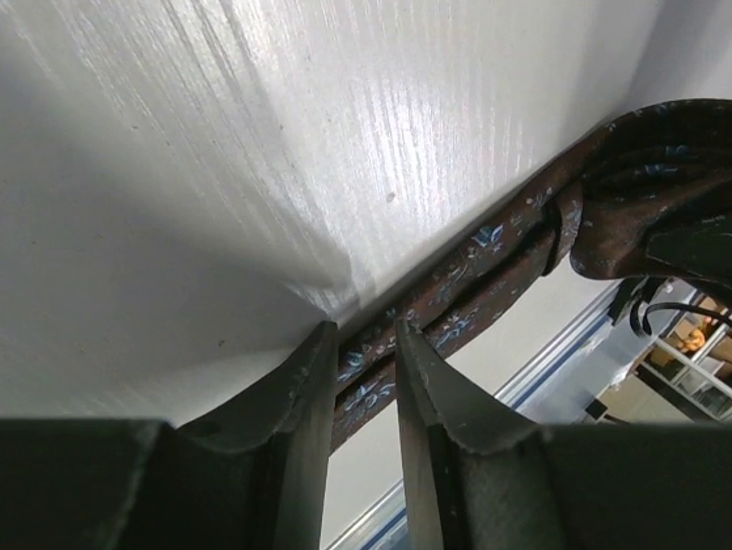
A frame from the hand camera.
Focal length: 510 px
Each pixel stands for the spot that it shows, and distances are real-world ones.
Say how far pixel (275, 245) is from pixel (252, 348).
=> 1.3 in
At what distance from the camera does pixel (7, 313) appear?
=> 3.2 in
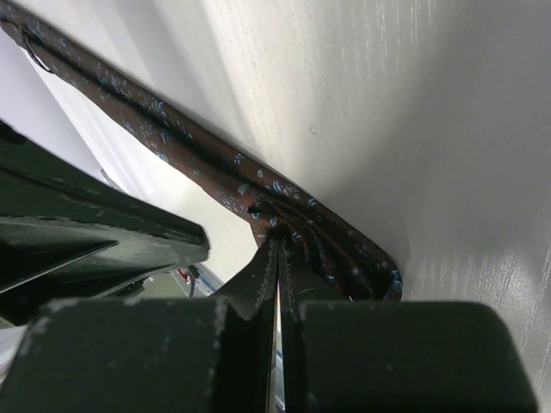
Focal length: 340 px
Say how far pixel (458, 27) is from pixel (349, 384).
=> 2.8 in
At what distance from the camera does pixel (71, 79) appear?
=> 13.0 in
